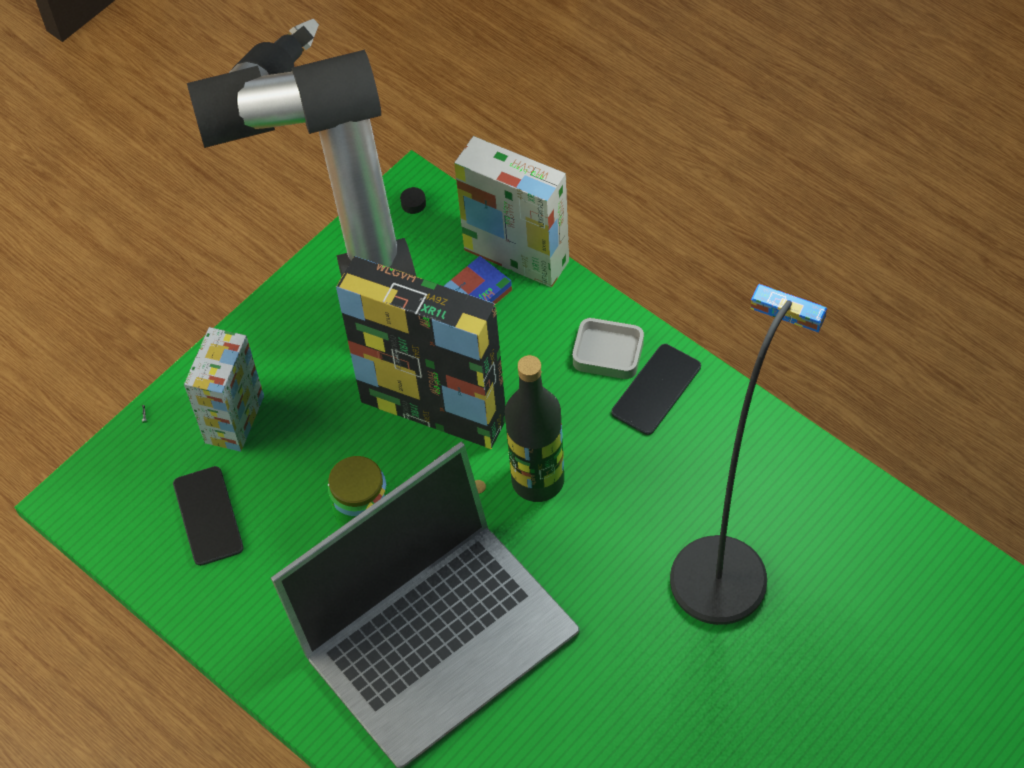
Can you tell how far pixel [335, 621] is from the camera?
Answer: Roughly 2.69m from the viewpoint.
How far is pixel [940, 213] from me, looking through this camera?
Answer: The depth is 4.07m.
How far is the phone seen at [656, 389] from me, looking through this camera?
Answer: It's roughly 2.90m from the lens.
I'm wondering how far pixel [940, 213] is from the box seen at [424, 351].
Answer: Close to 1.71m.
Depth of the box seen at [424, 351] from the viewer?
Answer: Approximately 2.71m.
Do you think pixel [311, 224] or pixel [426, 395] is closer to the camera?
Answer: Pixel [426, 395] is nearer the lens.
